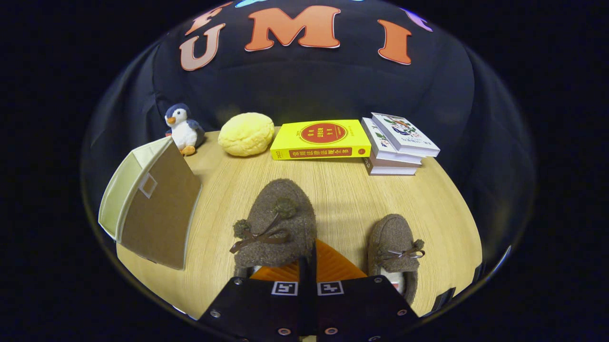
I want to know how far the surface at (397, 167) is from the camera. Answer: The camera is 38.2 cm from the surface at (397, 167).
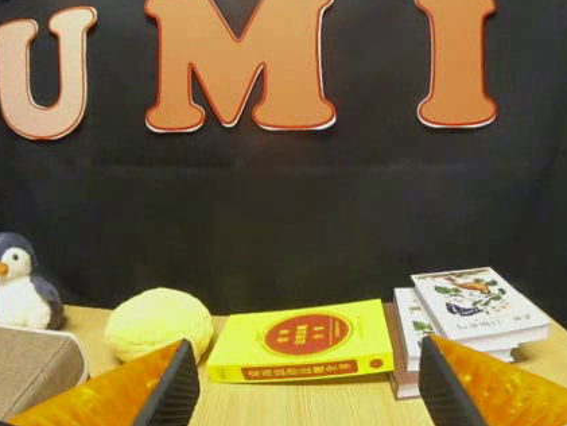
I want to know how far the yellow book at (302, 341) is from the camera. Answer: The camera is 62.4 cm from the yellow book at (302, 341).
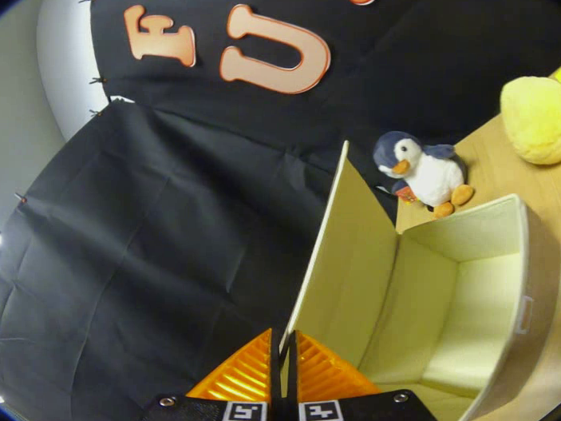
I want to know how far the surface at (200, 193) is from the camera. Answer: The camera is 92.8 cm from the surface at (200, 193).
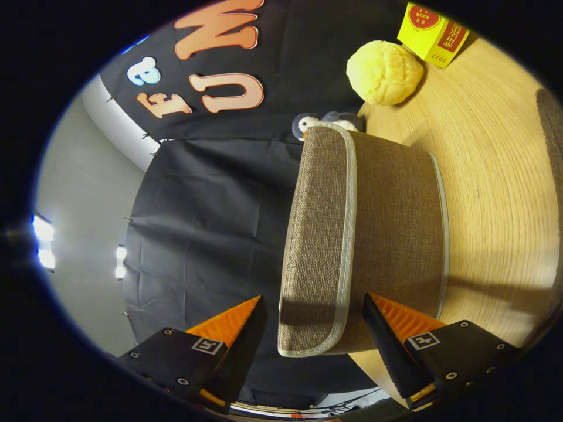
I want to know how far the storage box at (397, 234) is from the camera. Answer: The camera is 14.8 cm from the storage box at (397, 234).
